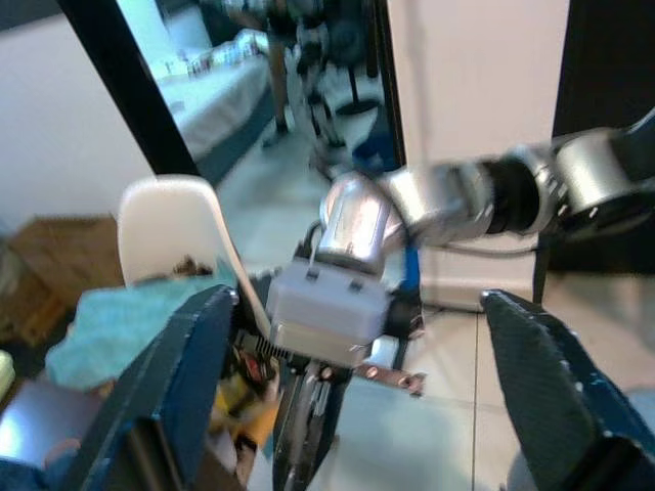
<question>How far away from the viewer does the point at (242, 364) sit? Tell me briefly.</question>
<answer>Approximately 78.3 centimeters.</answer>
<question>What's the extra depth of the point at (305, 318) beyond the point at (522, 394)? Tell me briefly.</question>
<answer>10.3 centimeters.</answer>
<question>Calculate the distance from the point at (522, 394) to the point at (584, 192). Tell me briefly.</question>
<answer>They're about 25.3 centimeters apart.</answer>
